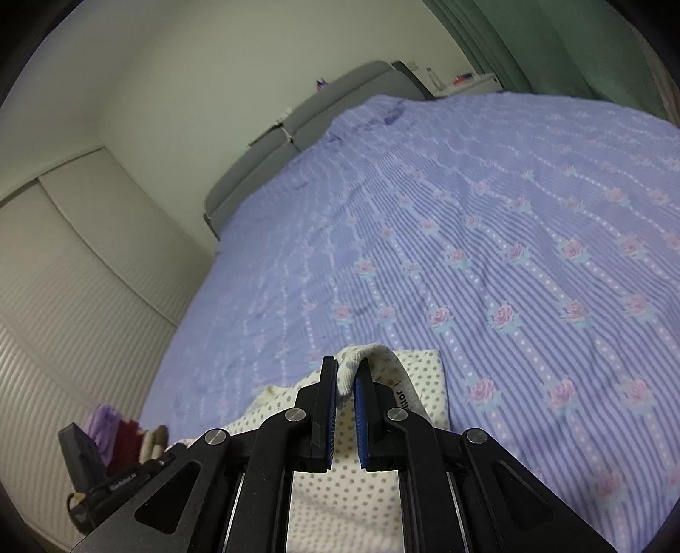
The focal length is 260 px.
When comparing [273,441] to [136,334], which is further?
[136,334]

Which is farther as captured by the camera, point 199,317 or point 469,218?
point 199,317

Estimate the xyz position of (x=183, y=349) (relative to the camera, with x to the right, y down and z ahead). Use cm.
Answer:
(-51.1, 18.0, 71.0)

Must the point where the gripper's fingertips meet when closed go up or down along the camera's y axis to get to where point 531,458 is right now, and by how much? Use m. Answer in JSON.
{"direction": "down", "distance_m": 0.076}

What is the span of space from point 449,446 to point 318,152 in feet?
4.803

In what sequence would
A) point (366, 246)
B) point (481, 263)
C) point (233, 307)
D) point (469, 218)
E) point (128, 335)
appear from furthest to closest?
point (128, 335)
point (233, 307)
point (366, 246)
point (469, 218)
point (481, 263)

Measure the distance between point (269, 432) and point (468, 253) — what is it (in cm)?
25.8

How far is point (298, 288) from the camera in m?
0.427

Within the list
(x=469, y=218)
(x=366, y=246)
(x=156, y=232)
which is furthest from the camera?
(x=156, y=232)

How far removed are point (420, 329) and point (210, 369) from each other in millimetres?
432

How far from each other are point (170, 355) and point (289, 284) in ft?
2.297

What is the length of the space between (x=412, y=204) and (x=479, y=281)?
0.200 metres

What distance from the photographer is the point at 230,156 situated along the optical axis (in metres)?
1.739

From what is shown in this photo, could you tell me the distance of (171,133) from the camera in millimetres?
1535

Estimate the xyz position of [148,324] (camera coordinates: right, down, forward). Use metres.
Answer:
(-1.322, 0.216, 1.403)

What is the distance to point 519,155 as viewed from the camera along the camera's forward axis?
287 millimetres

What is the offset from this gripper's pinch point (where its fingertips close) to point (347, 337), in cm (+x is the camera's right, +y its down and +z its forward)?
(0.2, 1.5, 16.9)

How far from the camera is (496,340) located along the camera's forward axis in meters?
0.187

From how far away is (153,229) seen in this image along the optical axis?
1751mm

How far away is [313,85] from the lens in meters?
1.476

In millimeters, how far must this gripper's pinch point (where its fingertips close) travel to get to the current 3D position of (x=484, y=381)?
120

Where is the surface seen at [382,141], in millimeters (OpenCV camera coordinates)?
(120, -477, 728)

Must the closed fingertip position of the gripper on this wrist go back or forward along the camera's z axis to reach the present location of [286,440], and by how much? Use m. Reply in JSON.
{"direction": "back", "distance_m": 0.065}

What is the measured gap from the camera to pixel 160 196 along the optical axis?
72.49 inches

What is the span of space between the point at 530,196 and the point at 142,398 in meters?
1.823

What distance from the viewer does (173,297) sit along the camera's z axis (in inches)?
66.73

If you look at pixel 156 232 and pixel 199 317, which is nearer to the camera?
pixel 199 317
